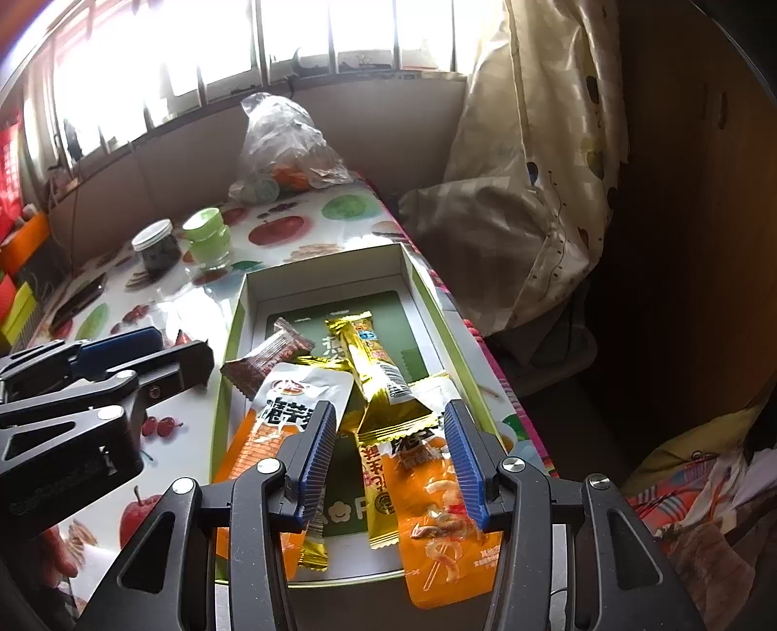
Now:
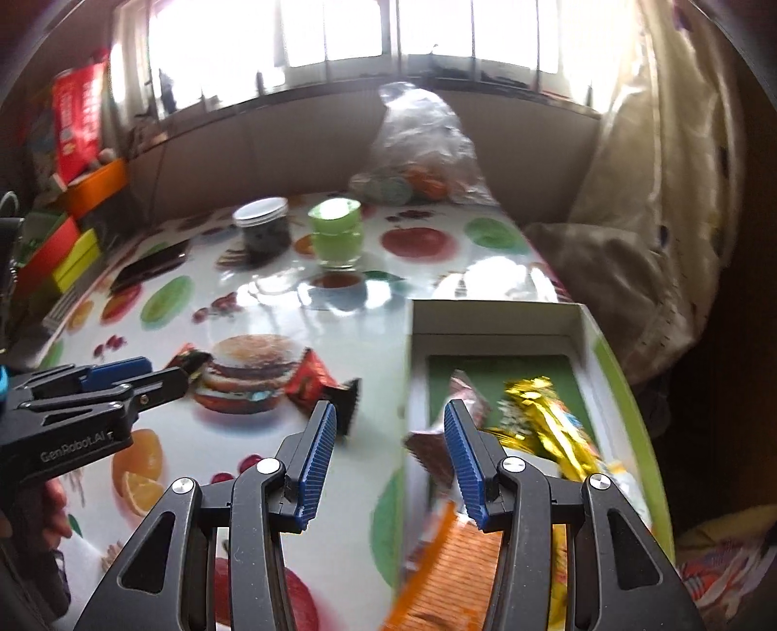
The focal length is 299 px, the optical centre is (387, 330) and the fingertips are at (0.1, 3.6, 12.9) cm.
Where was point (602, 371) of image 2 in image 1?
[421, 296]
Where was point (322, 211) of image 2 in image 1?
[192, 222]
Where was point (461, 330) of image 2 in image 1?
[296, 289]
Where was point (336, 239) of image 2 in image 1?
[206, 242]
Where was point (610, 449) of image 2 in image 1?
[437, 363]
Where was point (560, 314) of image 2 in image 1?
[386, 256]
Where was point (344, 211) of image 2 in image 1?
[209, 217]
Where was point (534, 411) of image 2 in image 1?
[342, 338]
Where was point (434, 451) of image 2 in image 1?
[241, 374]
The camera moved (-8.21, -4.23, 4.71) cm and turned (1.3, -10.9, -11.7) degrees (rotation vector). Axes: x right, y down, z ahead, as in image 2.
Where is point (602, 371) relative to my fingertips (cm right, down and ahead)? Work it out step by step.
Match in image 1: (421, 296)
Lens distortion: too large to triangulate
Depth by eye: about 17.4 cm
Right of the camera: about 15.6 cm
Down from the camera: about 3.0 cm
From the fingertips = (right, down, depth) - fingertips = (15.6, 3.0, 17.4) - (0.1, 3.6, 12.9) = (15.5, -0.6, 4.5) cm
Between the fingers? no
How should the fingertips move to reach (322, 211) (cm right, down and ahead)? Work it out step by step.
Match in image 1: (192, 222)
Lens distortion: too large to triangulate
Depth by eye: about 28.9 cm
Right of the camera: about -6.8 cm
Down from the camera: about -12.4 cm
From the fingertips = (right, down, depth) - fingertips = (-6.8, -12.4, 28.9) - (0.1, 3.6, 12.9) = (-6.9, -16.0, 16.0) cm
Between the fingers? no
